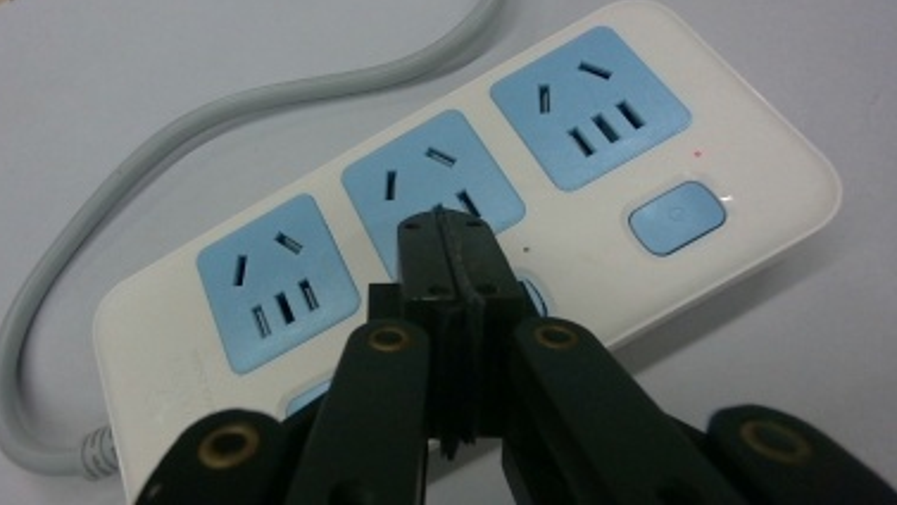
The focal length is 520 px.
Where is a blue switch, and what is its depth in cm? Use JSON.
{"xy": [686, 213], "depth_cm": 10.8}
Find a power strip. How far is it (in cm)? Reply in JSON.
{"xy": [641, 177], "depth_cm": 11.2}
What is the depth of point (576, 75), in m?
0.125
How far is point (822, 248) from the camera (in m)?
0.128
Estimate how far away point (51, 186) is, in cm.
19.2
